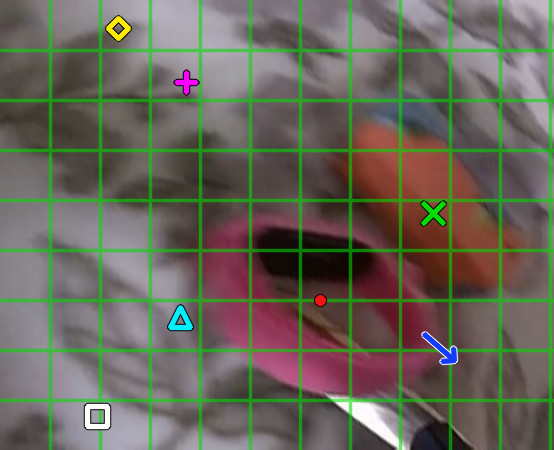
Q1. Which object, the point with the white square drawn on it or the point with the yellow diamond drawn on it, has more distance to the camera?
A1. The point with the yellow diamond drawn on it

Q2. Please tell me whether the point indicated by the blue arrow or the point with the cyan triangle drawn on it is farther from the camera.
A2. The point indicated by the blue arrow

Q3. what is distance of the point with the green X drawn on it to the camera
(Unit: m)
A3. ~0.159 m

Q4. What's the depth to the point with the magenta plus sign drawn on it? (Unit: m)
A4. ~0.160 m

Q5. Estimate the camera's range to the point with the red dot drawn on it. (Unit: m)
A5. ~0.159 m

